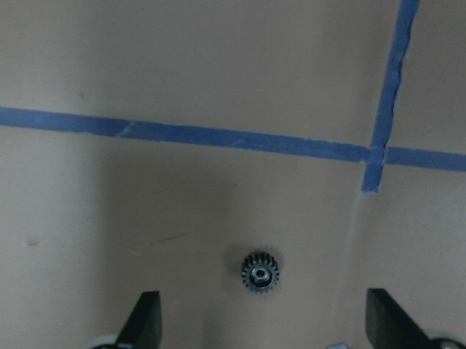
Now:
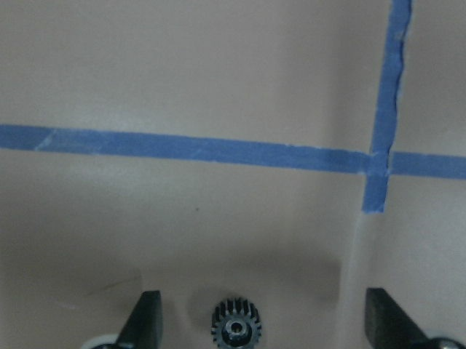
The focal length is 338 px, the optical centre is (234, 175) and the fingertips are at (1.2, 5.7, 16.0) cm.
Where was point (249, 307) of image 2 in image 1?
[270, 259]
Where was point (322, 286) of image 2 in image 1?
[327, 246]
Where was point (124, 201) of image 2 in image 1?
[180, 176]
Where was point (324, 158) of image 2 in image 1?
[334, 149]
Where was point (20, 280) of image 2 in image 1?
[102, 232]
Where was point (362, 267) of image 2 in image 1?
[359, 234]
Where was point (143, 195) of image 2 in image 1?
[195, 173]
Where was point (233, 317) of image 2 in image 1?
[258, 265]
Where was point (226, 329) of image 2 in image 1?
[252, 274]
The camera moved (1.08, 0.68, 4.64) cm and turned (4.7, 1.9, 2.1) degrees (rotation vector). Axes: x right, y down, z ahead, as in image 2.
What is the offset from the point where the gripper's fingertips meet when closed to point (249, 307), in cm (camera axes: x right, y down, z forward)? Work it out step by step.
Same point in image 1: (270, 259)
Lens distortion: small
Without the rotation = (270, 259) rotated by (-4.7, -1.9, -2.1) degrees = (263, 288)
Shift in y = 288 - 307 = -19 px
Pixels from centre = 288 - 175 = 113 px
Depth = (focal length * move down - pixels from centre * move ahead) / shift = (338 * 0.68 - 113 * 4.64) / (-19) = (229.84 - 524.32) / (-19) = -294.48 / (-19) = 15.5 cm
Right of the camera = (x - centre x) * depth / focal length = (249 - 234) * 15.5 / 338 = 0.7 cm
Down from the camera = (y - centre y) * depth / focal length = (307 - 175) * 15.5 / 338 = 6.1 cm
Offset = (right, down, depth) - fingertips = (0.7, 6.1, 15.5) - (1.2, 5.7, 16.0) = (-0.5, 0.4, -0.5) cm
Would the fingertips close on that exact spot? yes
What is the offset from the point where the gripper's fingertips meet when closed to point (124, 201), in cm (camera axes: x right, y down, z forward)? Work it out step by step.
Same point in image 1: (180, 176)
Lens distortion: small
Without the rotation = (180, 176) rotated by (-4.7, -1.9, -2.1) degrees = (169, 206)
Shift in x = 169 - 124 = 45 px
Pixels from centre = 169 - 234 = -65 px
Depth = (focal length * move right - pixels from centre * move ahead) / shift = (338 * 1.08 - (-65) * 4.64) / 45 = (365.04 - (-301.6)) / 45 = 666.64 / 45 = 14.8 cm
Right of the camera = (x - centre x) * depth / focal length = (124 - 234) * 14.8 / 338 = -4.8 cm
Down from the camera = (y - centre y) * depth / focal length = (201 - 175) * 14.8 / 338 = 1.1 cm
Offset = (right, down, depth) - fingertips = (-4.8, 1.1, 14.8) - (1.2, 5.7, 16.0) = (-6.0, -4.6, -1.2) cm
Would the fingertips close on that exact spot? no
